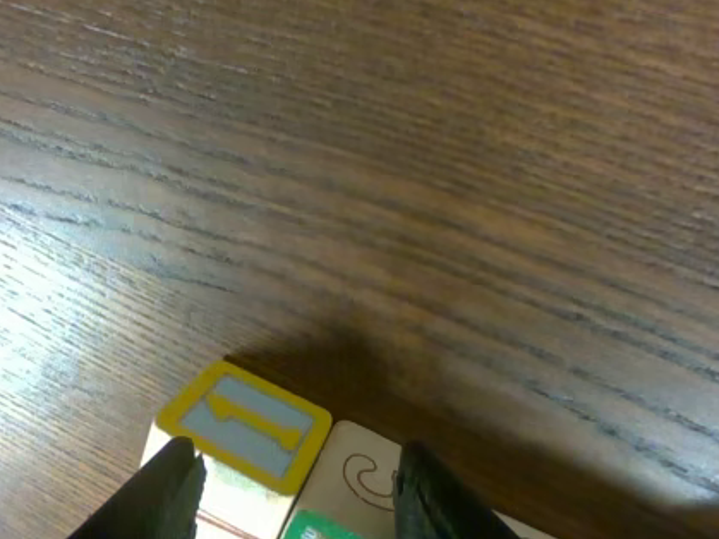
(1) please estimate depth for point (392, 368)
(a) 9 inches
(b) 5 inches
Solution: (b) 5 inches
(2) Please tell me whether point (36, 289) or the yellow-framed block located at (244, 428) is farther from the camera.
(a) point (36, 289)
(b) the yellow-framed block located at (244, 428)
Solution: (a) point (36, 289)
(3) the camera and point (505, 304) less than 9 inches apart?
(a) No
(b) Yes
Solution: (b) Yes
